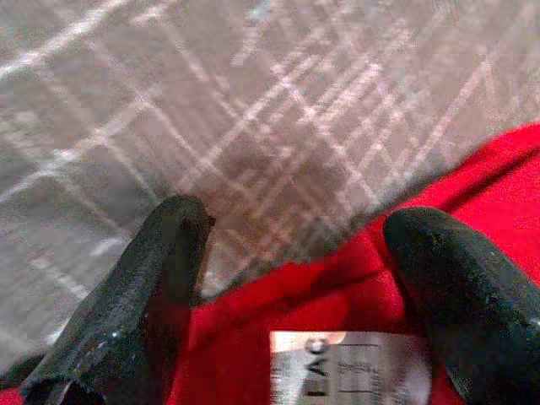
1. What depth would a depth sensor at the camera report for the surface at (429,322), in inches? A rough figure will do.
about 3 inches
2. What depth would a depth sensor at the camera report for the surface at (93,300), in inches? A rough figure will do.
about 2 inches
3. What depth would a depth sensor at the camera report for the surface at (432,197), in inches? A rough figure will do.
about 5 inches
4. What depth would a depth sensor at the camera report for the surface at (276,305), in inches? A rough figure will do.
about 4 inches
